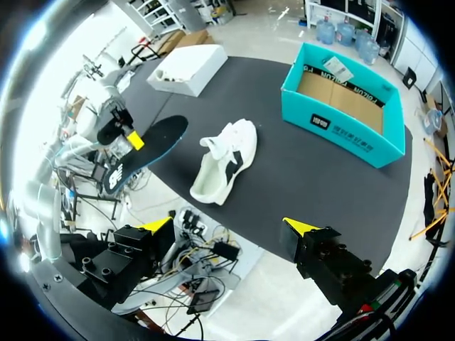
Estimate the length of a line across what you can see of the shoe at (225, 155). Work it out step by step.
True span ≈ 24.2 cm
Opposite edges: (216, 203), (232, 124)
Span in the image = √((232 − 216)² + (203 − 124)²) = 81 px
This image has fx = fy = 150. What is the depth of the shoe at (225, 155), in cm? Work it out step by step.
Distance = focal length × true span ÷ span in the image = 150 × 24.2 ÷ 81 = 44.8 cm
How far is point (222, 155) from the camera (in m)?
0.39
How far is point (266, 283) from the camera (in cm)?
96.5
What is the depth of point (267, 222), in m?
0.42
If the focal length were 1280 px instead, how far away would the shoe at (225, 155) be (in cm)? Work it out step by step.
Distance = focal length × true span ÷ span in the image = 1280 × 24.2 ÷ 81 = 382.4 cm
